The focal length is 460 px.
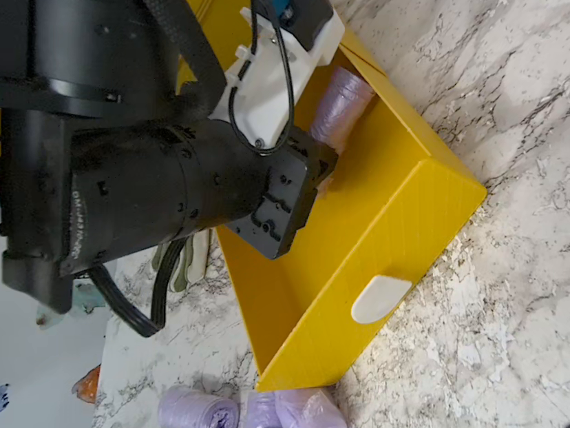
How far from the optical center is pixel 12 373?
77.8 cm

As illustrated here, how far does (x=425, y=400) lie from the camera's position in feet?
0.93

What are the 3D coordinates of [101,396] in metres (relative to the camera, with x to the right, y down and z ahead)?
(-0.230, 0.228, 0.727)

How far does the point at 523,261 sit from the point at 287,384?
0.17m

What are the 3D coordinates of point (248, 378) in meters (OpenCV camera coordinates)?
(-0.026, 0.138, 0.448)

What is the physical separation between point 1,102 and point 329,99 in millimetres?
207

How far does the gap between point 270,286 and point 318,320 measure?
110 mm

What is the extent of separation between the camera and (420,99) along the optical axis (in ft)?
1.13

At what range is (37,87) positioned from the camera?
19.0 centimetres

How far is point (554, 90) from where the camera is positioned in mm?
248

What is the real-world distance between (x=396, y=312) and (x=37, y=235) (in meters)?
0.21

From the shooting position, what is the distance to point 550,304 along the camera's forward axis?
0.740 feet

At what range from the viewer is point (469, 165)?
11.48 inches

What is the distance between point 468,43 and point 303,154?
0.510ft

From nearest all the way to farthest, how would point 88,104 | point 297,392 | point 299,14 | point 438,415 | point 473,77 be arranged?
point 88,104, point 299,14, point 438,415, point 473,77, point 297,392

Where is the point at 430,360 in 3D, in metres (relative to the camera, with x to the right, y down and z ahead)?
(0.094, 0.088, 0.286)

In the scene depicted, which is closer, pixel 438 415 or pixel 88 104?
pixel 88 104

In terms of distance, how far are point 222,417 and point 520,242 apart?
0.992ft

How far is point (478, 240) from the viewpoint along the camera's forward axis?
0.27 m

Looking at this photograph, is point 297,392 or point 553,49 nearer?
point 553,49

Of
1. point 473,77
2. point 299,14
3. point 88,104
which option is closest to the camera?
point 88,104

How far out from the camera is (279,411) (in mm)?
344
